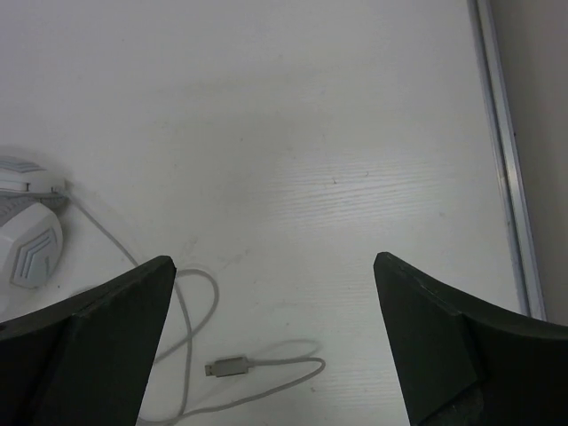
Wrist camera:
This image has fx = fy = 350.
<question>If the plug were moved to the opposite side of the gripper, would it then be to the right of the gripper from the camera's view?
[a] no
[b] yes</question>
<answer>b</answer>
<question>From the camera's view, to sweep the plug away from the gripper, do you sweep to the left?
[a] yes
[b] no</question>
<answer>a</answer>
